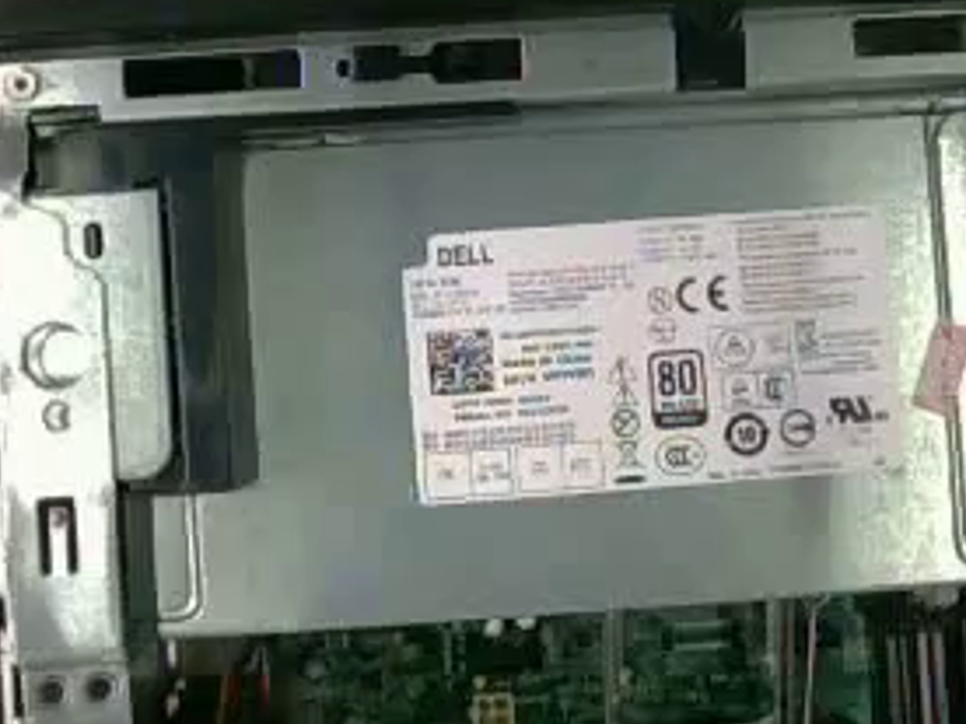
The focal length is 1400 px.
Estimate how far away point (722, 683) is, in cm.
35.9
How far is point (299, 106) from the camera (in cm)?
21.2
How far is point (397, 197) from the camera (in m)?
0.220
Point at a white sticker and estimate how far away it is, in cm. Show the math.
Location: (652, 355)
Endpoints: (412, 372), (890, 335)
Size in pixels = √((890 - 412)² + (372 - 335)²) = 479 px
Physical size ≈ 7.6 cm
Depth = focal length × physical size / size in pixels = 1400 × 7.6 / 479 = 22.2 cm
